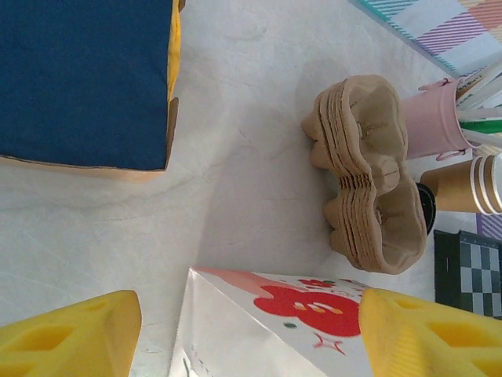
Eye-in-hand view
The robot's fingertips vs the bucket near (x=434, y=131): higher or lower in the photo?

Lower

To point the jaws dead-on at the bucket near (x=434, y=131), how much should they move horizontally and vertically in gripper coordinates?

Right by 24.2 centimeters, down by 3.3 centimeters

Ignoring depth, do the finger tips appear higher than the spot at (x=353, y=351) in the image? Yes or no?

Yes

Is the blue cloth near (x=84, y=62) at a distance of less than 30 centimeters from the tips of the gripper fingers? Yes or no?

Yes

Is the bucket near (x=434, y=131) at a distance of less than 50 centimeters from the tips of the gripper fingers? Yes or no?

Yes

